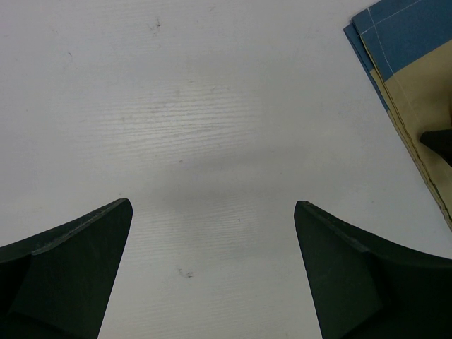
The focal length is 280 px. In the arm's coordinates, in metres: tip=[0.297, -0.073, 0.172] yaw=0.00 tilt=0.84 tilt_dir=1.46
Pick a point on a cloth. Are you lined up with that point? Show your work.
Cloth: pixel (399, 38)
Where the gripper would land if lowered vertically: (201, 181)
Offset right in the picture: about 0.221 m
Offset up in the picture: about 0.162 m
Picture right, in the arm's axes = (cos(yaw), sin(yaw)) = (cos(0.00), sin(0.00)) = (1.000, 0.000)
Picture up, in the arm's axes = (-sin(yaw), cos(yaw)) = (0.000, 1.000)
Move = offset right * picture right + offset up * picture up = 0.221 * (1.000, 0.000) + 0.162 * (0.000, 1.000) = (0.221, 0.162) m
New position = tip + move = (0.297, -0.073) + (0.221, 0.162) = (0.518, 0.089) m
Length of the move = sqrt(0.221^2 + 0.162^2) = 0.274 m
Lined up (within 0.02 m)? 0.274 >= 0.02, so no
